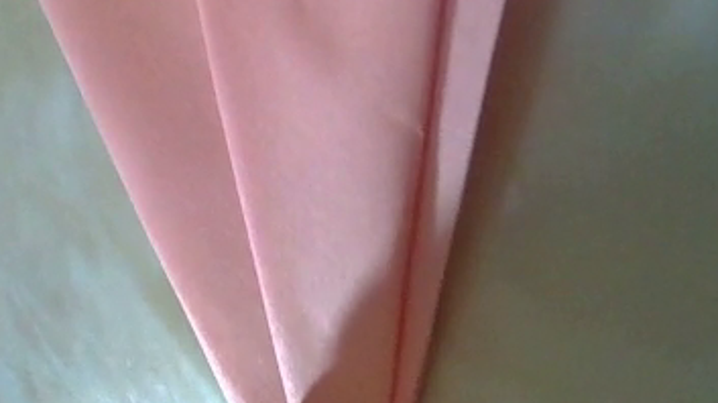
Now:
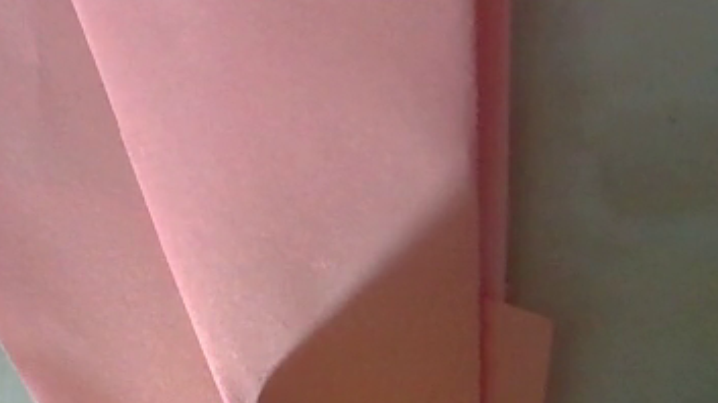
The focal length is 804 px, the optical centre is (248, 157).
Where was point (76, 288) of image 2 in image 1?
out of view
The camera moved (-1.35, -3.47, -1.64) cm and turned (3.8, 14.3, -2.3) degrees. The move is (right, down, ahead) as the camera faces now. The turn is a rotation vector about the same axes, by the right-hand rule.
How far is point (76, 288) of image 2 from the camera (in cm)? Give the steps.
Same point in image 1: out of view, so can't triangulate
Depth by eye ≈ 10.5 cm
